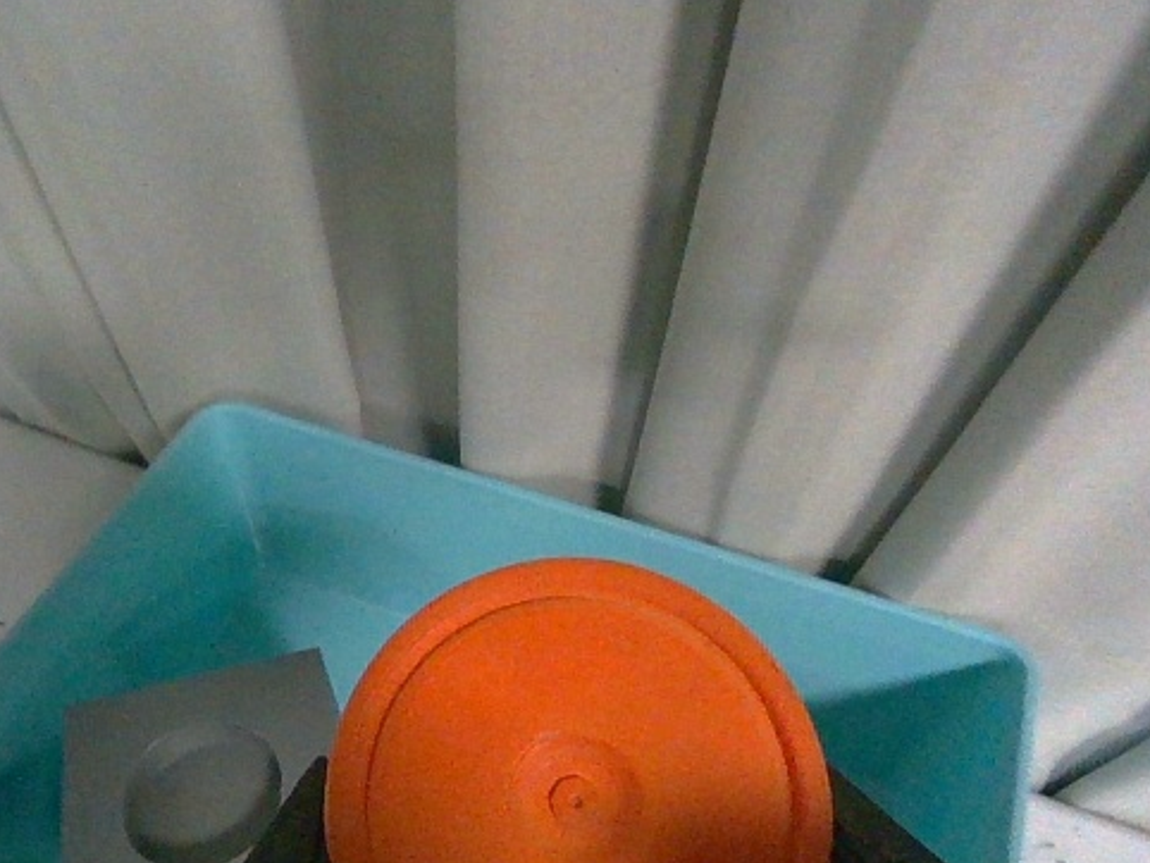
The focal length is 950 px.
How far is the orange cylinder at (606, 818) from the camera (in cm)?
8.1
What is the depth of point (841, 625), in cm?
32.7
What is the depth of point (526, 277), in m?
0.279
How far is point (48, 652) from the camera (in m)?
0.339
